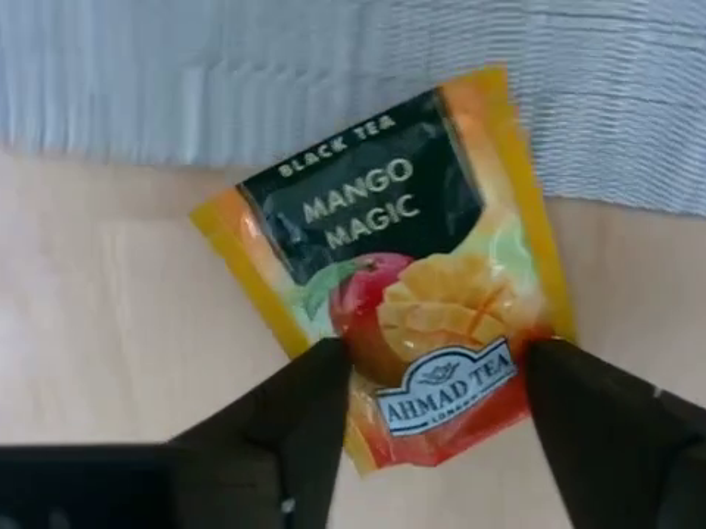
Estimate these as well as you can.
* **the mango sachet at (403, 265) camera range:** 0.09 m.
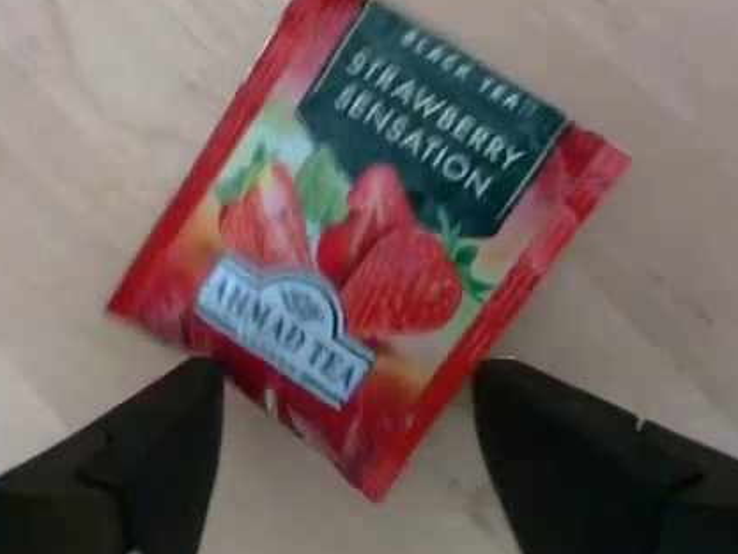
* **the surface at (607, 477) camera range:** 0.07 m.
